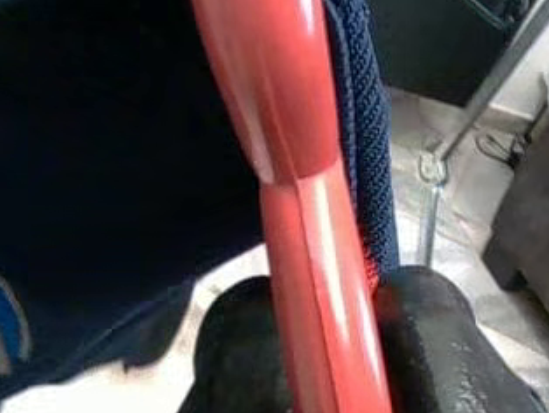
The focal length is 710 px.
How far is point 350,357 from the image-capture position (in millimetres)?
60

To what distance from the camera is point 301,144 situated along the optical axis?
0.063 metres

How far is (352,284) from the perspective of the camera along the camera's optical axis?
2.45 inches

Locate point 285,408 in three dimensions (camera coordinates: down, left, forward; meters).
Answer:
(0.019, -0.001, 0.064)

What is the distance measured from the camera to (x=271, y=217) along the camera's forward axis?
6.5 cm

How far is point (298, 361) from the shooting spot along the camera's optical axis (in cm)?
6.1

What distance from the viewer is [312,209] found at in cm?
6.3

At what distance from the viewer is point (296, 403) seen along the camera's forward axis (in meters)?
0.061

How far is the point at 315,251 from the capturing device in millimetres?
62

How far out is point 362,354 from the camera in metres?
0.061

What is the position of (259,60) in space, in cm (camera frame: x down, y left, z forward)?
(-1.2, 0.1, 5.9)
